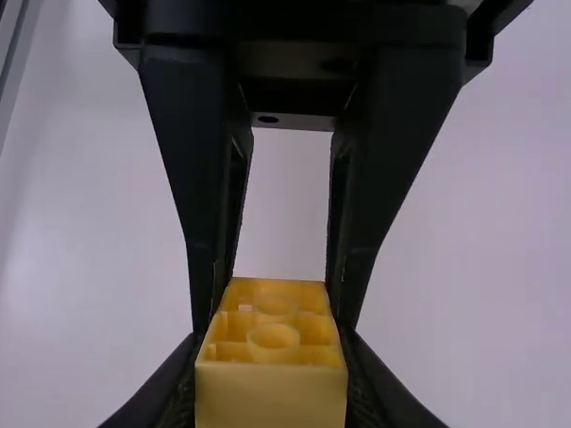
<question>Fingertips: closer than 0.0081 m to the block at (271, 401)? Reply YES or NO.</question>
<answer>NO</answer>
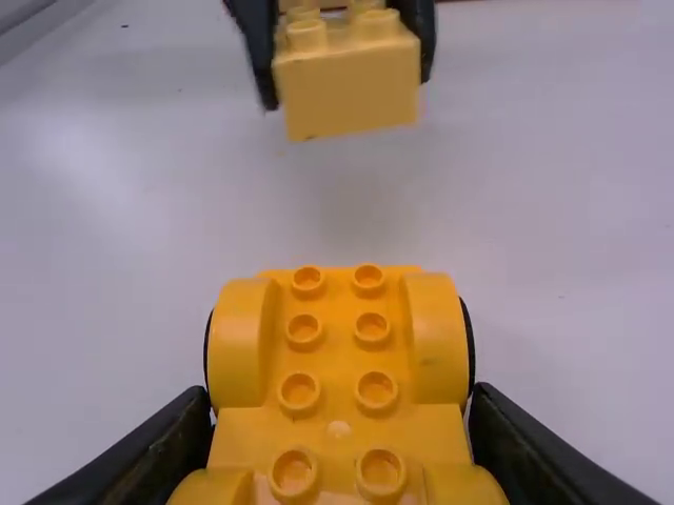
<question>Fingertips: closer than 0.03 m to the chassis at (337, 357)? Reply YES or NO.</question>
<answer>YES</answer>
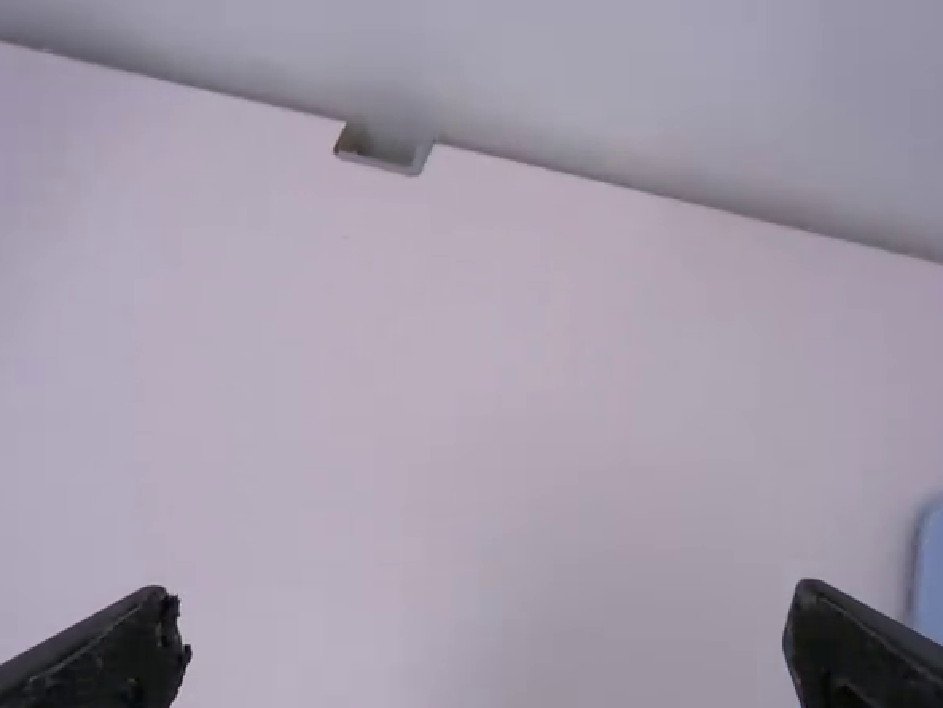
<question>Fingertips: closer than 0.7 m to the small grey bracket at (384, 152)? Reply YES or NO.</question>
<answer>YES</answer>
